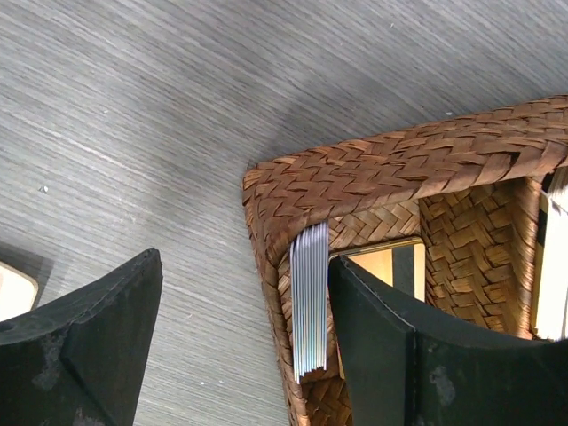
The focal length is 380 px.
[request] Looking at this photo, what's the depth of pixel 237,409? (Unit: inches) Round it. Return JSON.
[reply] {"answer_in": 10}
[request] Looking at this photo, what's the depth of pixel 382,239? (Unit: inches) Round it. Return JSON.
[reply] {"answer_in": 9}
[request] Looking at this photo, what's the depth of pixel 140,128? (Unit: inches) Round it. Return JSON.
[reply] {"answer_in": 7}
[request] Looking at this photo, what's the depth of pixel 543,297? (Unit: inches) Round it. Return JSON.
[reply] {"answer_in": 6}
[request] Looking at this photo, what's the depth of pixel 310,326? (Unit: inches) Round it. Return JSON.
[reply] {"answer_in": 5}
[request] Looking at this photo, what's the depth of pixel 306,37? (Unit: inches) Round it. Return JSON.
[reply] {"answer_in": 7}
